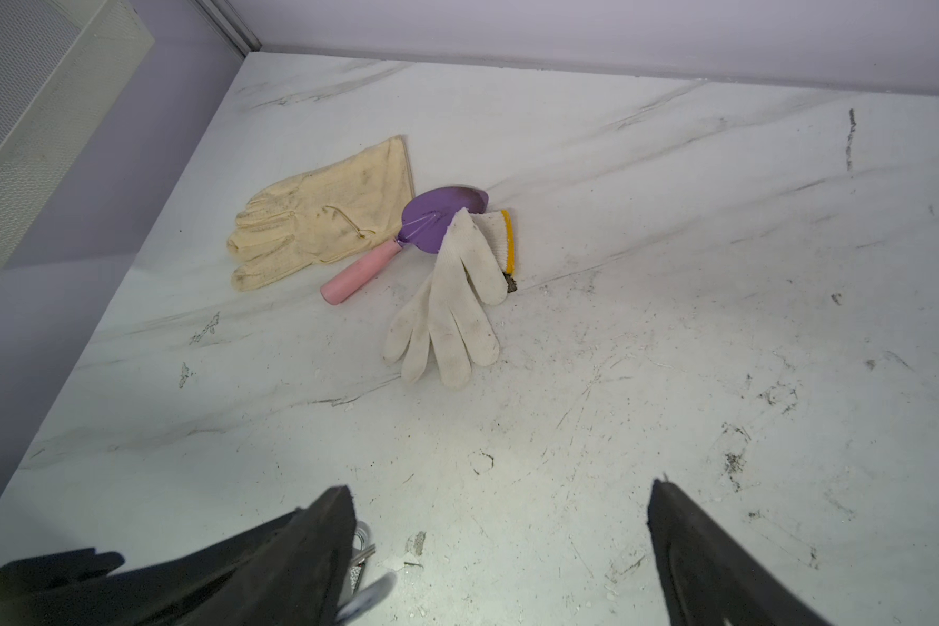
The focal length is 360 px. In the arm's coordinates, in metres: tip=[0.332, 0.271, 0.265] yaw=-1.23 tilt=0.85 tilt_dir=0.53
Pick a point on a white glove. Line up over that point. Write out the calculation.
White glove: pixel (444, 319)
Going straight down, the gripper lands at: (550, 461)
Error right in the picture ≈ -0.099 m
Error up in the picture ≈ 0.125 m
Picture right, in the arm's axes = (cos(yaw), sin(yaw)) = (cos(-1.23), sin(-1.23)) = (0.334, -0.942)
Picture up, in the arm's axes = (-sin(yaw), cos(yaw)) = (0.942, 0.334)
Move = error right × picture right + error up × picture up = -0.099 × (0.334, -0.942) + 0.125 × (0.942, 0.334) = (0.085, 0.135) m
Target = tip + move = (0.332, 0.271) + (0.085, 0.135) = (0.417, 0.406) m
Length of the move = √(0.085² + 0.135²) = 0.160 m
Lined up before moving (within 0.02 m)? 0.160 ≥ 0.02, so no
